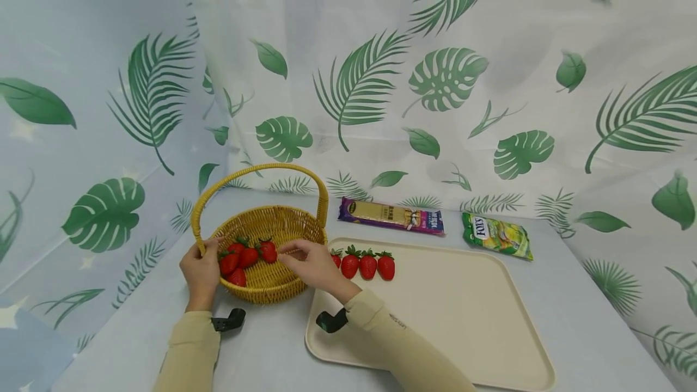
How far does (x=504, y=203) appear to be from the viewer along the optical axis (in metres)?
0.74

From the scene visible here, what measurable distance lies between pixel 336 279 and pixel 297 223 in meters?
0.29

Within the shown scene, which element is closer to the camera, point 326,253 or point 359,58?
point 326,253

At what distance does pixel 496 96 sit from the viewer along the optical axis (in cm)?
54.4

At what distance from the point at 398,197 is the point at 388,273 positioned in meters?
0.29

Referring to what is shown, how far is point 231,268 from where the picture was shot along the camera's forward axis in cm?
53.8

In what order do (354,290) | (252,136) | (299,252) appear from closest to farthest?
(354,290)
(299,252)
(252,136)

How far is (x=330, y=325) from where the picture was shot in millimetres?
433

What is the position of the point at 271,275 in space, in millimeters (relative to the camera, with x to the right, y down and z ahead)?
(-145, 193, 578)

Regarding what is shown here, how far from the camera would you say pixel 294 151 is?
0.72 m

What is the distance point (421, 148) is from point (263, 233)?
18.19 inches

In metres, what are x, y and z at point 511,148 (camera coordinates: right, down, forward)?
(0.410, -0.126, 0.621)

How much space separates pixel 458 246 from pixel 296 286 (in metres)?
0.42

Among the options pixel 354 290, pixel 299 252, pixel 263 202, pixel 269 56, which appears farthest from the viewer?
pixel 263 202

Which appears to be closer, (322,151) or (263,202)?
(322,151)

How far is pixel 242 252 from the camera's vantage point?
59.8 cm

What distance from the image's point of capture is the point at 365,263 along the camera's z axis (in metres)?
0.59

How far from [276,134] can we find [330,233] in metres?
0.32

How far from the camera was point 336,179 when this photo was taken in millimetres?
779

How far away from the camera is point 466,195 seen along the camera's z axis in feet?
2.46

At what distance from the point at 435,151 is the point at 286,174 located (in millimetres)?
408

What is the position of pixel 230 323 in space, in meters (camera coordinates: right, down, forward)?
(-0.189, 0.247, 0.462)
